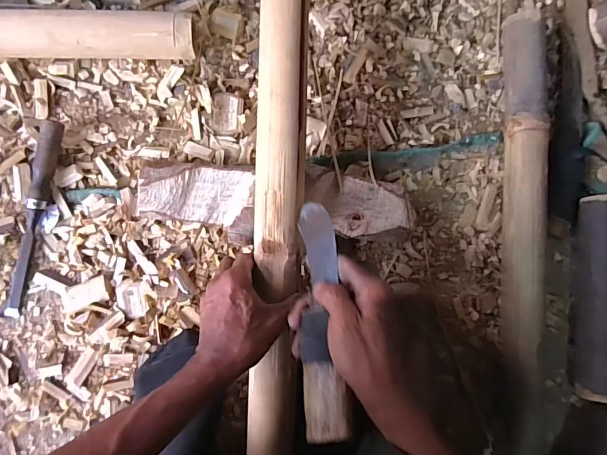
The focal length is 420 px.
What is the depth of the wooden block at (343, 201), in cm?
52.8
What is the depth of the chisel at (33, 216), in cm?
51.9
